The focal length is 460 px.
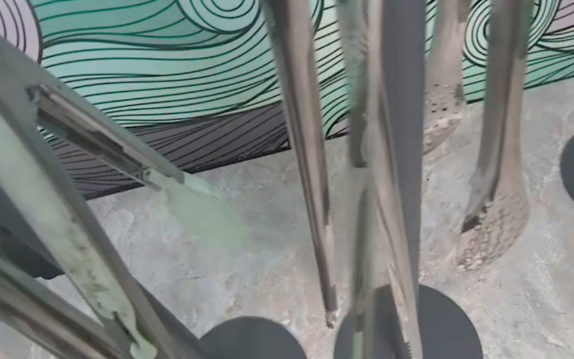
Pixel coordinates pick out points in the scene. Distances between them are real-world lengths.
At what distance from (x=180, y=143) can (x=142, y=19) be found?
0.519 ft

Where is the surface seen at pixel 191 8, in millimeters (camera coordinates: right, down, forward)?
(-90, -154, 491)

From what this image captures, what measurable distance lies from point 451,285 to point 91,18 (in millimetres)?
430

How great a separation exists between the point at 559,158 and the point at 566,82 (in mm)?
114

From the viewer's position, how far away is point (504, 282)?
439mm

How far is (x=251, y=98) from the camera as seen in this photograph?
0.57 m

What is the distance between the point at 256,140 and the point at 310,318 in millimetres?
242

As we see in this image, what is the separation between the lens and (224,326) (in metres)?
0.49

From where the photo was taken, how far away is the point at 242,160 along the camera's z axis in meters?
0.63

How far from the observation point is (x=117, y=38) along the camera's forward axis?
0.51 meters

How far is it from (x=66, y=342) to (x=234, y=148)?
44.8 cm

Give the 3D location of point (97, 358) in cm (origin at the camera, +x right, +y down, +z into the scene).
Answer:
(-7.6, 6.9, 19.3)

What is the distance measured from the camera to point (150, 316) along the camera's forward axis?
183 mm

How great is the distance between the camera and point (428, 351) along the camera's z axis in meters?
0.42

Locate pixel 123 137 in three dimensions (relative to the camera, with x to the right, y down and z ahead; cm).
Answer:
(-6.9, -1.6, 21.5)

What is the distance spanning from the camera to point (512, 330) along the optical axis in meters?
0.41

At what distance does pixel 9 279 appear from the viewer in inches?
6.63

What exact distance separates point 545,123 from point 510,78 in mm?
463

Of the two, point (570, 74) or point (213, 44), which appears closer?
point (213, 44)
